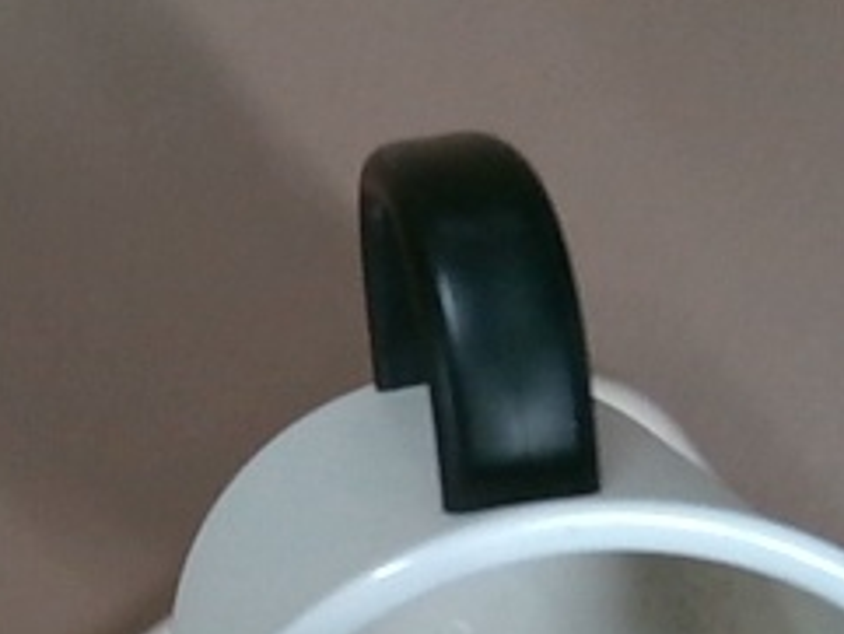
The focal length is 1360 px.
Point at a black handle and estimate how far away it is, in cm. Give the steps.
Pixel: (478, 309)
Endpoints: (447, 138), (500, 509)
Span in the image = √((500 − 447)² + (509 − 138)²) = 375 px
True span ≈ 3.7 cm
Depth = focal length × true span / span in the image = 1360 × 3.7 / 375 = 13.4 cm
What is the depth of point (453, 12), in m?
0.295
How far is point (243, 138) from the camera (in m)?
0.302
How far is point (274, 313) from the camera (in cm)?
30.6
